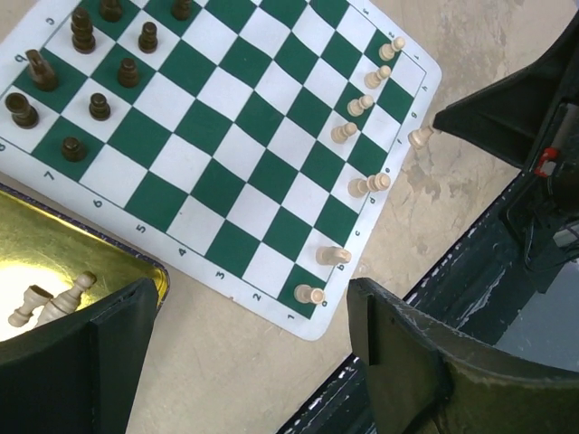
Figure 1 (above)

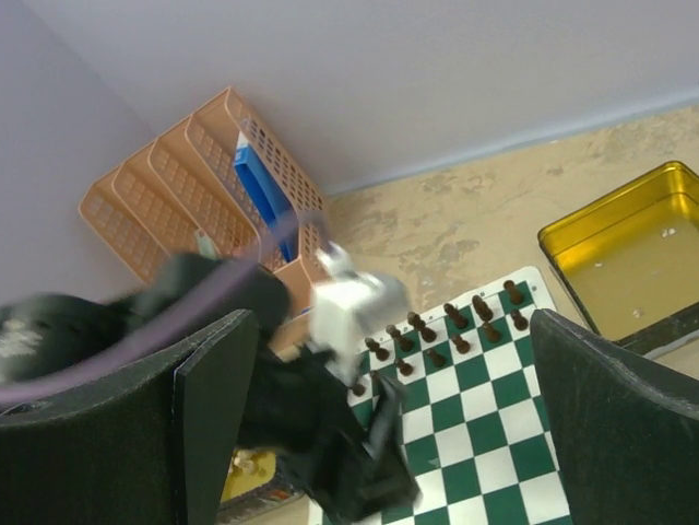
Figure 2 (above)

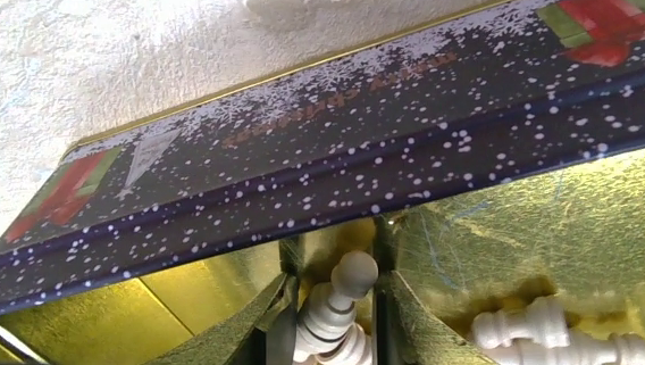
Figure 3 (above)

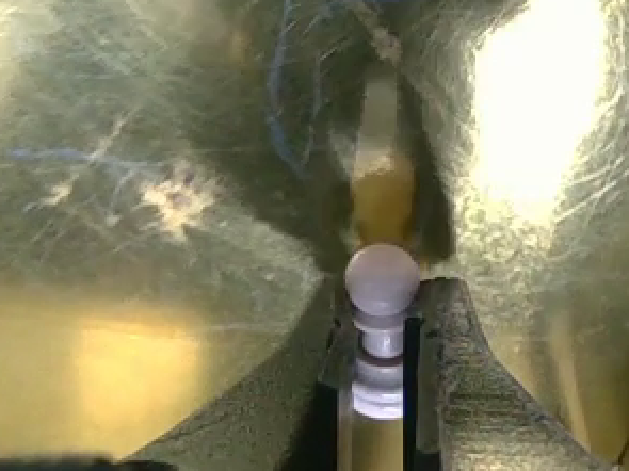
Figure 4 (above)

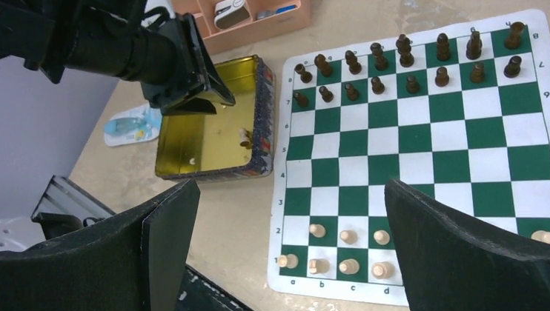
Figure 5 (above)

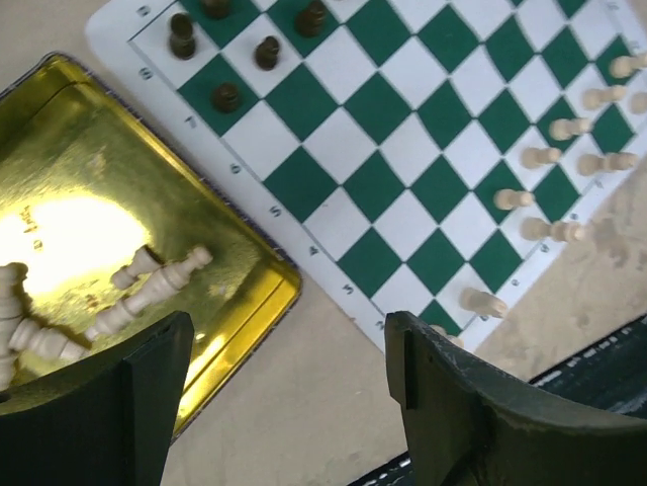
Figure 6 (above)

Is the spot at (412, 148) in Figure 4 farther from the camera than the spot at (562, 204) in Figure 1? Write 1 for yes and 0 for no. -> 0
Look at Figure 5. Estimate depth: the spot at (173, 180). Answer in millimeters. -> about 487 mm
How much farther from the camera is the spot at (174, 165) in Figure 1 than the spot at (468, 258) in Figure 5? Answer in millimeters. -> 235 mm
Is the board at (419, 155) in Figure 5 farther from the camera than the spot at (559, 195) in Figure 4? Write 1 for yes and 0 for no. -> 1
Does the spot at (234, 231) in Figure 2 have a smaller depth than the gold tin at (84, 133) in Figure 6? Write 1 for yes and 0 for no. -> 0
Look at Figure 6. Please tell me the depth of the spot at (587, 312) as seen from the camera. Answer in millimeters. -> about 367 mm
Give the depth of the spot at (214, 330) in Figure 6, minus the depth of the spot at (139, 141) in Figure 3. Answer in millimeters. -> 160 mm
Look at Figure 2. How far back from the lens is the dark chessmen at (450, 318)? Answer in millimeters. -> about 556 mm
